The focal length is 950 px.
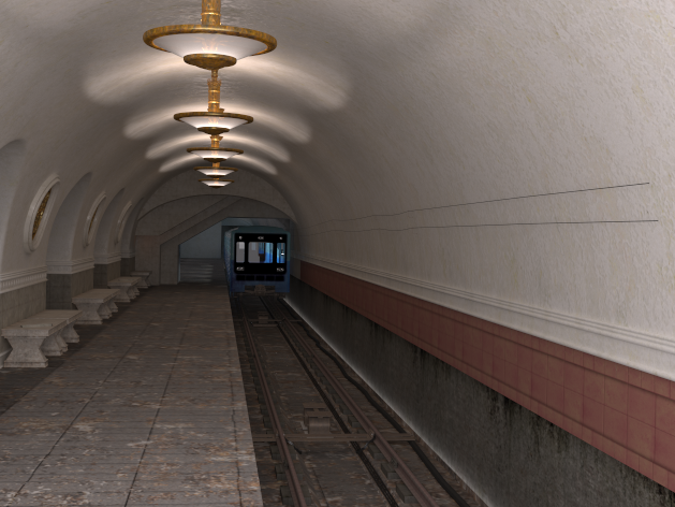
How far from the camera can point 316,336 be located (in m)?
26.7

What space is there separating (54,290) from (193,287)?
44.0ft

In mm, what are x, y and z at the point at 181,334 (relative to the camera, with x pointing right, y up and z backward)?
(-2769, -1441, -16949)

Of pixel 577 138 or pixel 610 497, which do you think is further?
pixel 610 497

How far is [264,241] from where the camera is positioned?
1358 inches

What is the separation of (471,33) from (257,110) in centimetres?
966

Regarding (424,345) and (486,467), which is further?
(424,345)

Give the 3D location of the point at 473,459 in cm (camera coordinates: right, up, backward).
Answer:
(152, -230, -1069)

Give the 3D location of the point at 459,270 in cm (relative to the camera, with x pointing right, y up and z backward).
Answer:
(140, -19, -1093)

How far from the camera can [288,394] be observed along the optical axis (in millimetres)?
17644

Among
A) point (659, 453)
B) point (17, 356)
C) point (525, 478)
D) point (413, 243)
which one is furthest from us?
point (413, 243)

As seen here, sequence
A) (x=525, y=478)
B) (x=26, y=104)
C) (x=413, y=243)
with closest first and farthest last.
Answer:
1. (x=525, y=478)
2. (x=26, y=104)
3. (x=413, y=243)

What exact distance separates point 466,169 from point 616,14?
4462 millimetres

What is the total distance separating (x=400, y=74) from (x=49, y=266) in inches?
437

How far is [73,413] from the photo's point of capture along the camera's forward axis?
9.48 metres

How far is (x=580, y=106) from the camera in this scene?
247 inches

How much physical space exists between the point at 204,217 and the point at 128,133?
16155 millimetres

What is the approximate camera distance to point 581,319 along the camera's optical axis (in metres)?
7.27

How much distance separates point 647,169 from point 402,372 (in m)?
9.40

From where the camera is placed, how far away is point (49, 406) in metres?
9.80

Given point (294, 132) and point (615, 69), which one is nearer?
point (615, 69)

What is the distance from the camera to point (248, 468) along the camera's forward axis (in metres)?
7.38

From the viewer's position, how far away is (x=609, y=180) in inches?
251
